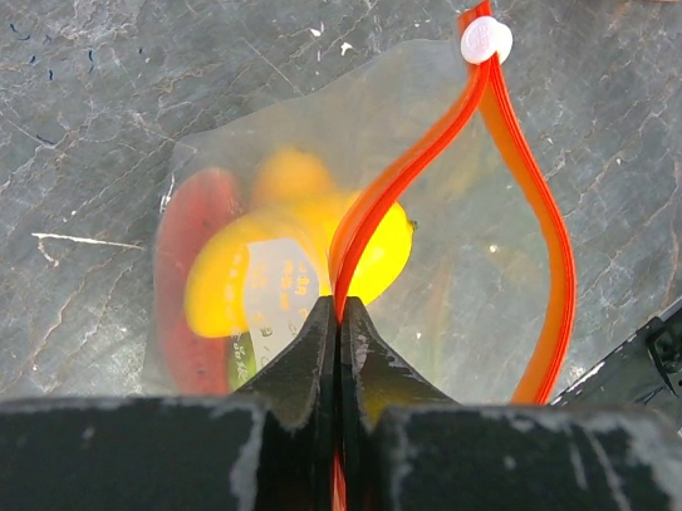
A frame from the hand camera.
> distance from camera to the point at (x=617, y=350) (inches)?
The camera is 17.9in from the point at (x=617, y=350).
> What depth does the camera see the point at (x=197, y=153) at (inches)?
I'd say 13.4in.
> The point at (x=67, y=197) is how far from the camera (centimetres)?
I'd estimate 31.9cm.
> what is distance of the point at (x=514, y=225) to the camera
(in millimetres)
Roughly 417mm from the viewpoint.
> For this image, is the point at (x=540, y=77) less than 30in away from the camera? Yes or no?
yes
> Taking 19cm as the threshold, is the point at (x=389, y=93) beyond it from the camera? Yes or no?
yes
